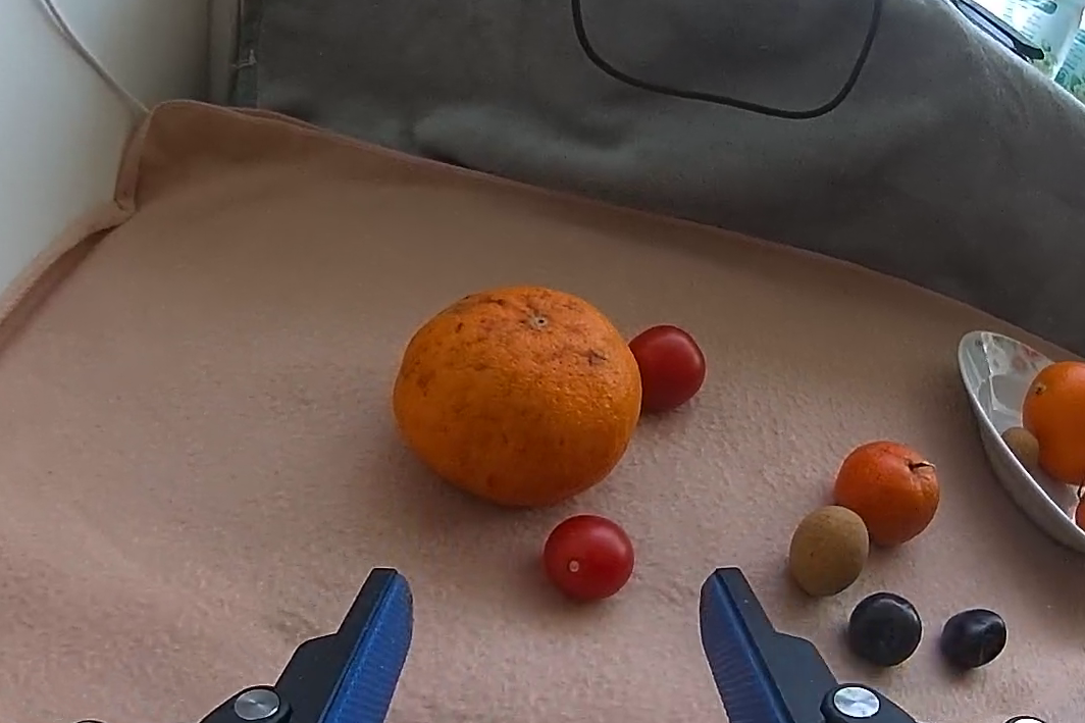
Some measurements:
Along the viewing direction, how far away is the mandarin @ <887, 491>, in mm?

197 millimeters

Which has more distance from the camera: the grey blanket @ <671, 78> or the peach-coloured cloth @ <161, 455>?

the grey blanket

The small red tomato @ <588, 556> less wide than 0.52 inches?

no

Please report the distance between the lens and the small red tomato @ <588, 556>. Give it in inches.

6.5 inches

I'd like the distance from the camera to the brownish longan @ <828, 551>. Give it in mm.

177 millimeters

